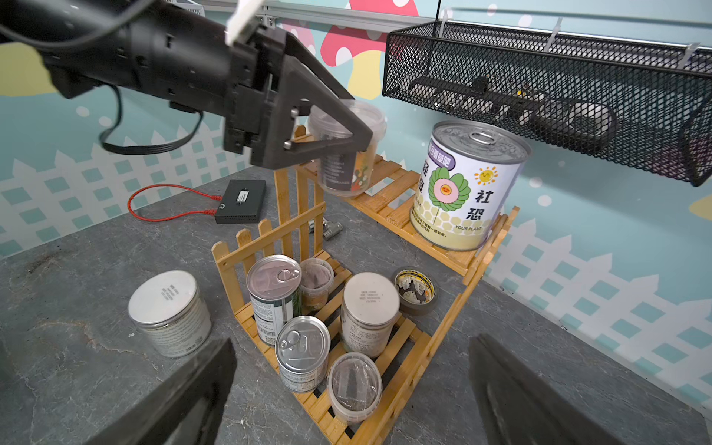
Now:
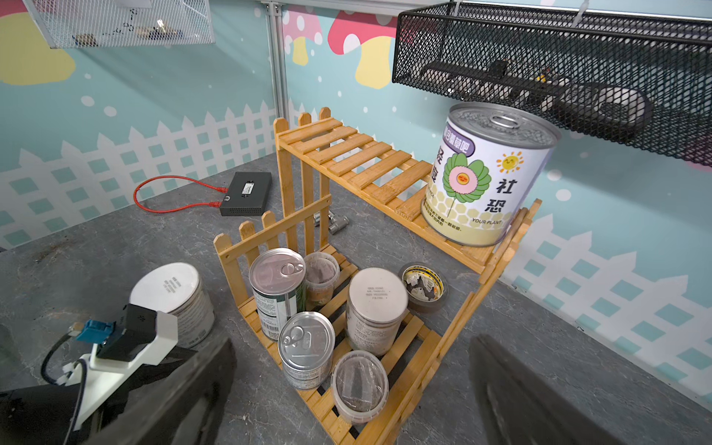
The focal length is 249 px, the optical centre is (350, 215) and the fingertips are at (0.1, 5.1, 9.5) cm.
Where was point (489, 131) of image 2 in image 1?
[468, 147]
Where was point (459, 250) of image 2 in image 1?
[444, 254]
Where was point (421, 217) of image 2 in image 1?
[409, 224]
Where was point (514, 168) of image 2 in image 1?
[490, 181]
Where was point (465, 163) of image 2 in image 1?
[447, 176]
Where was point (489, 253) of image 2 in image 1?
[471, 257]
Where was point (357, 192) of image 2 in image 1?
[350, 200]
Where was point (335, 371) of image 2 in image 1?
[330, 373]
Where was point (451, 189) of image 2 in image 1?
[436, 199]
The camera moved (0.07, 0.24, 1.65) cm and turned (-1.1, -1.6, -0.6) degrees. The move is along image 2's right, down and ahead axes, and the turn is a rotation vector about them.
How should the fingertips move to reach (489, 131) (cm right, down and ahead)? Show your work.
Same point in image 1: (468, 147)
Lens distortion: small
With the camera's turn undone = (468, 147) rotated by (1.1, 1.6, 0.6) degrees = (478, 142)
Shift in x = 478 - 489 = -11 px
Pixels from centre = 478 - 350 = 128 px
Depth = (focal length * move right - pixels from centre * move ahead) / shift = (249 * 0.07 - 128 * 1.65) / (-11) = (17.43 - 211.2) / (-11) = -193.77 / (-11) = 17.6 cm
Right of the camera: about 9.8 cm
Down from the camera: about -5.6 cm
Offset = (right, down, depth) - fingertips = (9.8, -5.6, 17.6) - (0.1, 5.1, 9.5) = (9.7, -10.7, 8.1) cm
Between the fingers? no
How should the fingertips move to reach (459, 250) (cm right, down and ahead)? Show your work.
Same point in image 1: (444, 254)
Lens distortion: small
With the camera's turn undone = (444, 254) rotated by (1.1, 1.6, 0.6) degrees = (451, 251)
Shift in x = 451 - 459 = -8 px, too small to triangulate
Estimated depth: about 20.6 cm
Right of the camera: about 9.0 cm
Down from the camera: about 2.7 cm
Offset = (right, down, depth) - fingertips = (9.0, 2.7, 20.6) - (0.1, 5.1, 9.5) = (8.9, -2.4, 11.1) cm
Between the fingers? no
